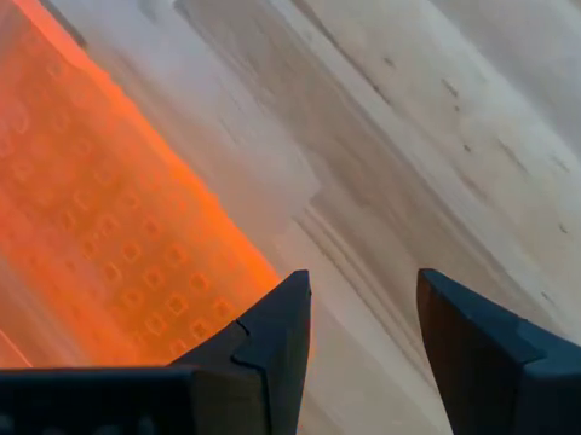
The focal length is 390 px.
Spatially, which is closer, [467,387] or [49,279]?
[467,387]

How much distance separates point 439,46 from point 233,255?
14.1cm

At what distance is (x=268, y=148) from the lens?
194 mm

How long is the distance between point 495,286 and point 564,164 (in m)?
0.07

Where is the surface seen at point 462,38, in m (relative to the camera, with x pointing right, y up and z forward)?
(0.080, 0.084, 0.174)

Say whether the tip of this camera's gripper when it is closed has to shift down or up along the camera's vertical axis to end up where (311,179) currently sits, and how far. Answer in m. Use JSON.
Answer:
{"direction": "up", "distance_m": 0.038}

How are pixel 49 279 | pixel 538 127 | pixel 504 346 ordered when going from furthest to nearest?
pixel 49 279
pixel 538 127
pixel 504 346

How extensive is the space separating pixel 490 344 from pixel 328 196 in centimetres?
13.0

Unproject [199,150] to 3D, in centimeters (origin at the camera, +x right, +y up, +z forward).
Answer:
(-4.5, 3.3, 20.1)

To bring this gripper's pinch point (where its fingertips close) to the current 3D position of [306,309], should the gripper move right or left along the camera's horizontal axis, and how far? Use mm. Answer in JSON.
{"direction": "left", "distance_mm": 19}

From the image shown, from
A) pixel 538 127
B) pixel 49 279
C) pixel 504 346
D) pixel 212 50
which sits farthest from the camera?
pixel 49 279

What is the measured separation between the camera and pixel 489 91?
17.2 cm

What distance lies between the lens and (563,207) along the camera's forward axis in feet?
0.55

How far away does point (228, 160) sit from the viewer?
0.20m

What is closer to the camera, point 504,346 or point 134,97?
point 504,346

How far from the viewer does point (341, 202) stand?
0.19 meters

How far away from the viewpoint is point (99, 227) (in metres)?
0.21

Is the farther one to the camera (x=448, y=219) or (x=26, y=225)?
(x=26, y=225)

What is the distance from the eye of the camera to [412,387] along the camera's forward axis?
0.607 feet

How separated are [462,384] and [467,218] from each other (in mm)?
118

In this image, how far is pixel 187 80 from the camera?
0.658 feet

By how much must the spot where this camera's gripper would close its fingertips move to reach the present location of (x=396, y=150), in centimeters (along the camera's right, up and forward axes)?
(2.8, 5.1, 7.5)

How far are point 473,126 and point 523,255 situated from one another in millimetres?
65

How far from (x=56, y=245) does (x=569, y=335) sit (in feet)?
0.85

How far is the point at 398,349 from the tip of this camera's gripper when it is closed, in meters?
0.10

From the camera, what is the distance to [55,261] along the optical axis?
21.8 cm

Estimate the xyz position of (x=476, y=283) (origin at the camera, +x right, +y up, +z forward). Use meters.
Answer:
(0.088, -0.031, 0.177)
